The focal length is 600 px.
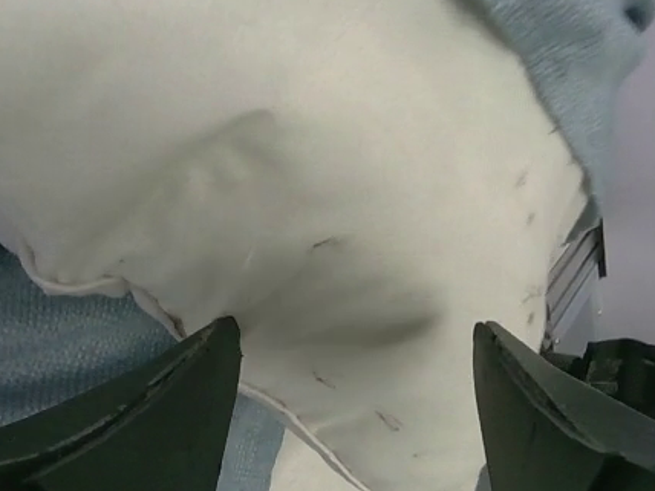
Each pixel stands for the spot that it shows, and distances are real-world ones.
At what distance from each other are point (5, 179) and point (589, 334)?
801mm

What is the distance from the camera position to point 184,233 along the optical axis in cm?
14.0

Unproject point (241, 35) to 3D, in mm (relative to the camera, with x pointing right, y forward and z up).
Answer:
(-18, 128, 44)

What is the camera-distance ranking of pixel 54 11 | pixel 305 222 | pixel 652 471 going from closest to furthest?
1. pixel 652 471
2. pixel 54 11
3. pixel 305 222

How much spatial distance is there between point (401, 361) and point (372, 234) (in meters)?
0.039

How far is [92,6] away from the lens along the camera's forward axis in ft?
0.376

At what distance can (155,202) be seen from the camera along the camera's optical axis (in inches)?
5.30

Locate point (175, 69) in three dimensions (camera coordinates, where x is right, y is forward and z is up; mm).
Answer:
(-30, 123, 35)

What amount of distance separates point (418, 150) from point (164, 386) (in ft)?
0.291

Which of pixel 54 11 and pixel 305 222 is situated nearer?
pixel 54 11

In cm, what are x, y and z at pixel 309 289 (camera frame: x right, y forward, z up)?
(-0.4, 15.5, -1.1)

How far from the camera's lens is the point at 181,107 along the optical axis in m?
0.126

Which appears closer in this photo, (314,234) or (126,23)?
(126,23)

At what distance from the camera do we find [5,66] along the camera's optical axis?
0.369 feet

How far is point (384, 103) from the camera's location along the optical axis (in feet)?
0.491

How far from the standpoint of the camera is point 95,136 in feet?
0.403

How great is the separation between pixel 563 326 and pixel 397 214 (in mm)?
618

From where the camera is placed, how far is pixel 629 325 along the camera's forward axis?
0.796 m

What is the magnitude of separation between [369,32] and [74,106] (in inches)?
2.74

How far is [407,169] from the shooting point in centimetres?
15.4

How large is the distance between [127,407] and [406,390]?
0.315 feet

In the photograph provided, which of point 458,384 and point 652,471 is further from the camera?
point 458,384

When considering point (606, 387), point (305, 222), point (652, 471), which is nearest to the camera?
point (652, 471)
